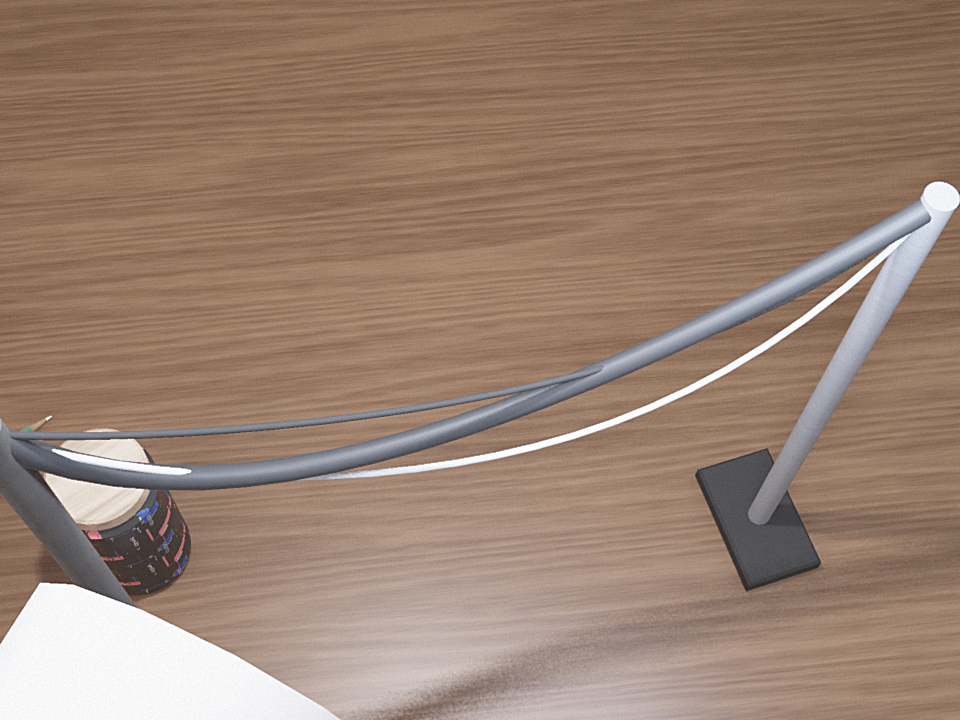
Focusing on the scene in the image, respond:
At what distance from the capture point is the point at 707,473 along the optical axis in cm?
94.5

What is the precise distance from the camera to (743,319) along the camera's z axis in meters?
0.614

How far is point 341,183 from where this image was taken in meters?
1.075

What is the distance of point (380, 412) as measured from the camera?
23.10 inches

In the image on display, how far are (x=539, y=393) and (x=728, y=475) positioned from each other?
14.17 inches

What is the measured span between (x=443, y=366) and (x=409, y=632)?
207mm

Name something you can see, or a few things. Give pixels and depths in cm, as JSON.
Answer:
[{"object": "jar", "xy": [127, 520], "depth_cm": 80.6}]

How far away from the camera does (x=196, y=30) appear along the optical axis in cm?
114.7

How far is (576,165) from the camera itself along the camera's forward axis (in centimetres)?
108.8

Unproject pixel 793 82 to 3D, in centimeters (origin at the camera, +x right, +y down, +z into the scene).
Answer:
(27.1, -24.0, 113.2)

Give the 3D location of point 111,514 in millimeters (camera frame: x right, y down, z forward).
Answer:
(-222, 93, 791)

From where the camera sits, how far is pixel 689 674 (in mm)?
893

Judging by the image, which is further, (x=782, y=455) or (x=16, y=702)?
(x=782, y=455)

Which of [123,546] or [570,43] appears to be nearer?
[123,546]

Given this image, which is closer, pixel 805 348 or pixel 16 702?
pixel 16 702

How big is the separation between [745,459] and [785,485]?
0.291ft

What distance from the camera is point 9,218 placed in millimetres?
1054

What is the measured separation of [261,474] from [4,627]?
1.316ft
